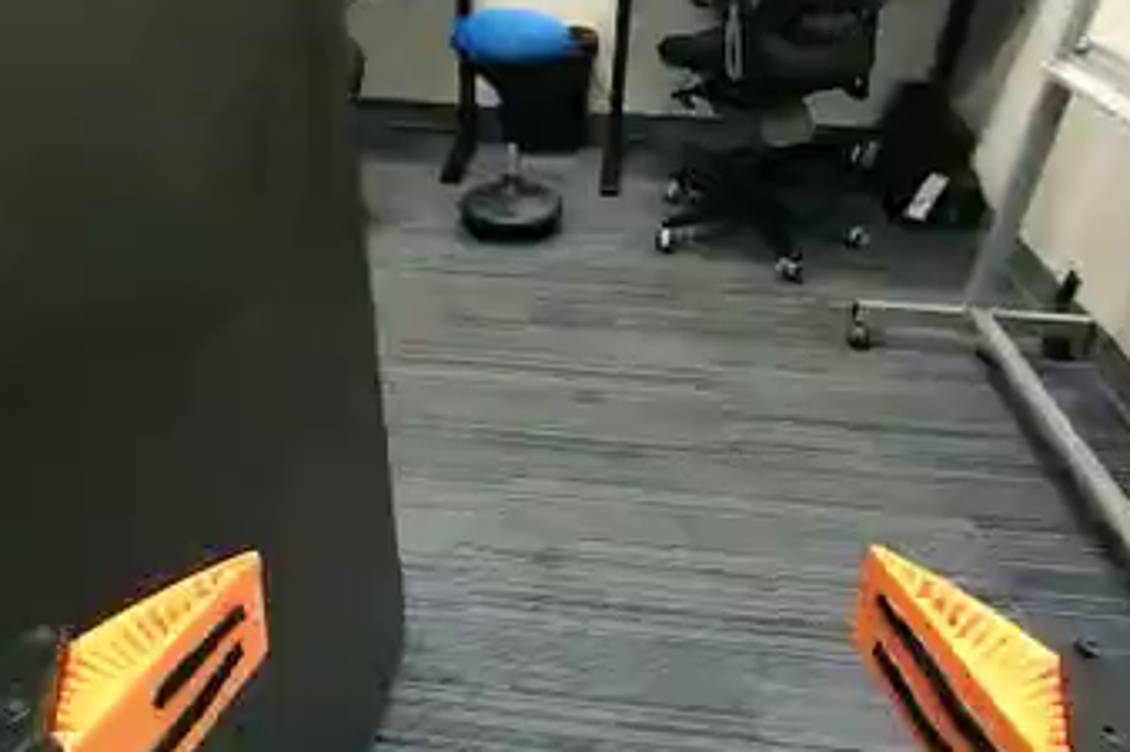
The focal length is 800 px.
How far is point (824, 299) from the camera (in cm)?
214.1
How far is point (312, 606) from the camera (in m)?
0.75
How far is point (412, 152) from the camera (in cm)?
295.5
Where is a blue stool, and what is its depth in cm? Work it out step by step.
Position in the image: (529, 55)
Edge pixels: (524, 11), (524, 238)
Size in the image = 238 - 11 = 227 px
Real size ~ 60.6 cm
Distance from the camera = focal length * real size / size in the image = 800 * 60.6 / 227 = 213.6 cm
